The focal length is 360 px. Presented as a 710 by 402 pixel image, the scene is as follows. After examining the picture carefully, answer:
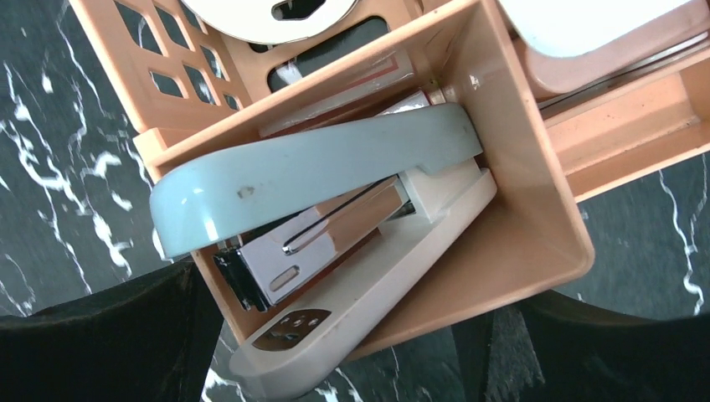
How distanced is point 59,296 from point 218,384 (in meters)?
0.102

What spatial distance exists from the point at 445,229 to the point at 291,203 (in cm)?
4.3

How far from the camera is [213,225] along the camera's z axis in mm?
70

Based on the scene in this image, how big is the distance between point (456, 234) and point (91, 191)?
187mm

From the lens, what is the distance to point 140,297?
0.273 ft

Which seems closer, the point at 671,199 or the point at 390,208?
the point at 390,208

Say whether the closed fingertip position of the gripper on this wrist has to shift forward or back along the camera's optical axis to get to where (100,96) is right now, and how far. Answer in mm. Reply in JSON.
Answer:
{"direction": "forward", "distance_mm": 29}

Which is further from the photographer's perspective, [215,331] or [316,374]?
[215,331]

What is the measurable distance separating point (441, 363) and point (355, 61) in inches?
6.02

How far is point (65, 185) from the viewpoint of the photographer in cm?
18.8

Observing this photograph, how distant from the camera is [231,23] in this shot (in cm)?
14.9

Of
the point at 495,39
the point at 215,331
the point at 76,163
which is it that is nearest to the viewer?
the point at 495,39

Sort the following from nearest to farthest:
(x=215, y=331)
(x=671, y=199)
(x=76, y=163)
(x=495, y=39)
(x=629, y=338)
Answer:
1. (x=629, y=338)
2. (x=495, y=39)
3. (x=215, y=331)
4. (x=671, y=199)
5. (x=76, y=163)

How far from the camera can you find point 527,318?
8.0 cm

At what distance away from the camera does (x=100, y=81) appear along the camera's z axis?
0.177m

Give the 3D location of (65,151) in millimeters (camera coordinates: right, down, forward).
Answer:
(-149, -28, 185)

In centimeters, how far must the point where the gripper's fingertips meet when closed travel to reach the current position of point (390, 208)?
5.5

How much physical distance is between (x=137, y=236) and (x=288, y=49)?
12.2 centimetres

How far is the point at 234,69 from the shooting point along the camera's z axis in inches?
6.45

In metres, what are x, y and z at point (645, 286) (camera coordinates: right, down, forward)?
(0.130, 0.037, 0.162)

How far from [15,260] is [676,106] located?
0.330 metres

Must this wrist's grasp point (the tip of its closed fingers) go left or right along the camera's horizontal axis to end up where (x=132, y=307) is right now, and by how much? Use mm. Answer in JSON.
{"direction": "left", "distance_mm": 41}

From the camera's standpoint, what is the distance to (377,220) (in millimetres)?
97

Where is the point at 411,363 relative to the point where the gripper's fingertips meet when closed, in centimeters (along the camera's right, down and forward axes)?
(3.6, 6.2, 3.1)

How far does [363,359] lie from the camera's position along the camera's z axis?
0.183 meters

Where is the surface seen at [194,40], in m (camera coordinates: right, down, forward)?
(-0.066, -0.067, 0.147)

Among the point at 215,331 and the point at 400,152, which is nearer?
the point at 400,152
